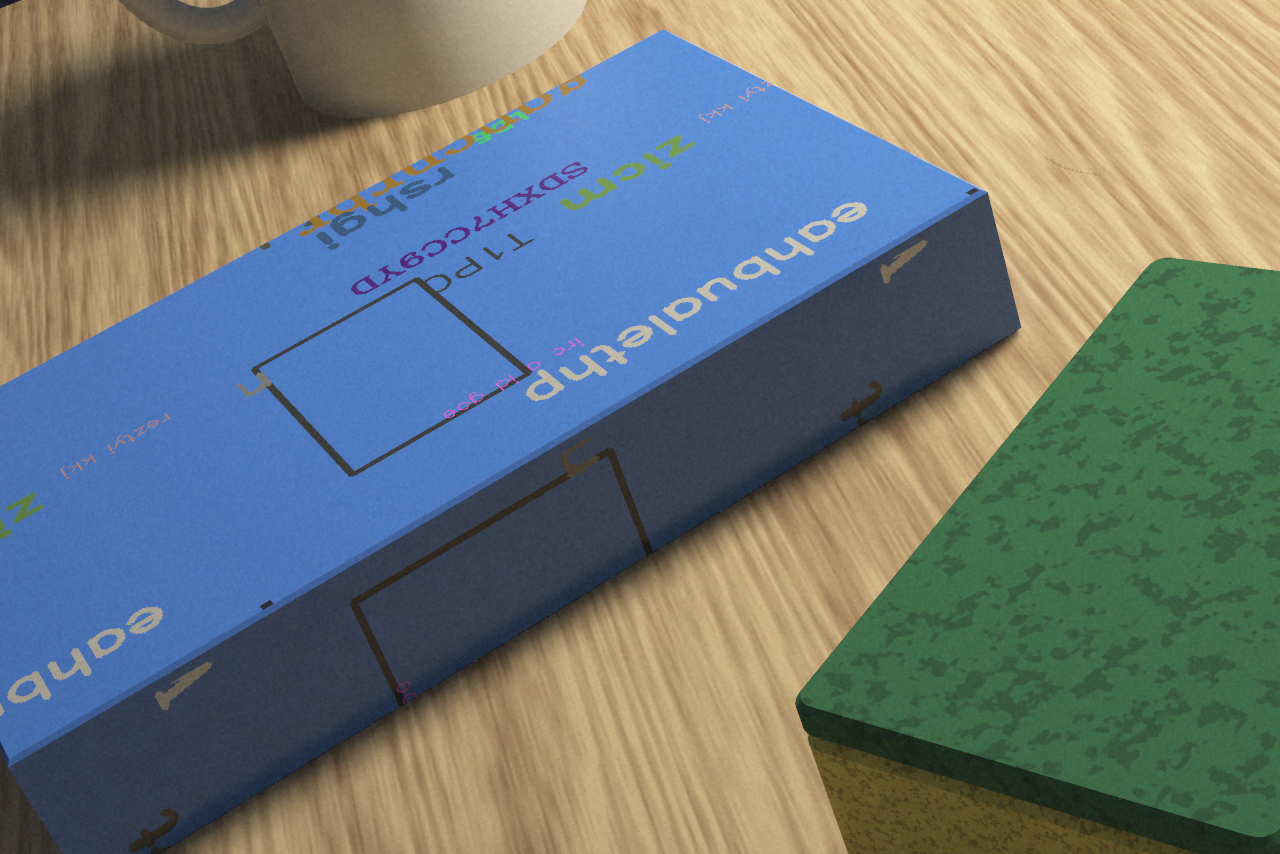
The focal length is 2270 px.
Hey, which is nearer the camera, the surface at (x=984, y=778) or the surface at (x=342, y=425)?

the surface at (x=984, y=778)

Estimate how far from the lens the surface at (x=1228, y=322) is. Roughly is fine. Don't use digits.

thirty-five centimetres

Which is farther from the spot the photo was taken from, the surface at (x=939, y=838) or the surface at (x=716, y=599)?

the surface at (x=716, y=599)

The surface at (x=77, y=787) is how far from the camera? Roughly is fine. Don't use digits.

thirty-seven centimetres

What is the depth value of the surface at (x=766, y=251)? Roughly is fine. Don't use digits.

forty-two centimetres

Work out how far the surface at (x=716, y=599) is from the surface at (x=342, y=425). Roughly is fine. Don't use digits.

eight centimetres

